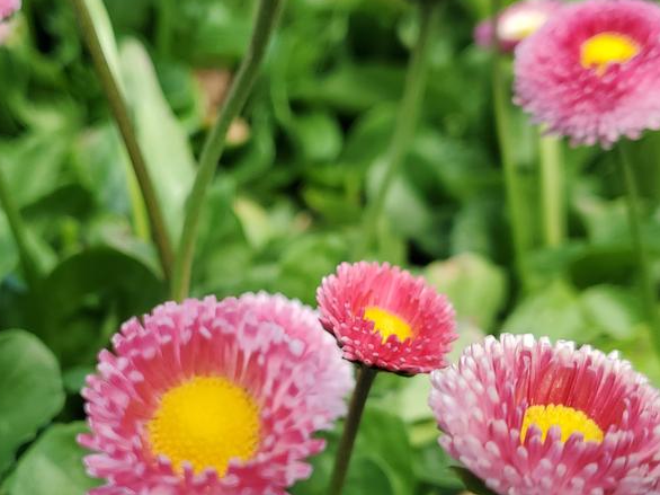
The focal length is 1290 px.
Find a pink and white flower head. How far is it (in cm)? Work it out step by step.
Position in the image: (211, 410)
Edges: (89, 494), (328, 336)
Span in the image = √((328 - 89)² + (494 - 336)²) = 287 px
Physical span ≈ 3.5 cm
Depth = focal length × physical span / span in the image = 1290 × 3.5 / 287 = 15.7 cm
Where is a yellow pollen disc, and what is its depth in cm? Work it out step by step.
Position in the image: (205, 424)
Edges: (149, 430), (260, 418)
Span in the image = √((260 - 149)² + (430 - 418)²) = 112 px
Physical span ≈ 1.4 cm
Depth = focal length × physical span / span in the image = 1290 × 1.4 / 112 = 16.1 cm
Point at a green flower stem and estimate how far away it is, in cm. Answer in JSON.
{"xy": [222, 127], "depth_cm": 20.2}
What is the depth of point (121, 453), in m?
0.151
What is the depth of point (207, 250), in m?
0.285
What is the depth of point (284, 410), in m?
0.155
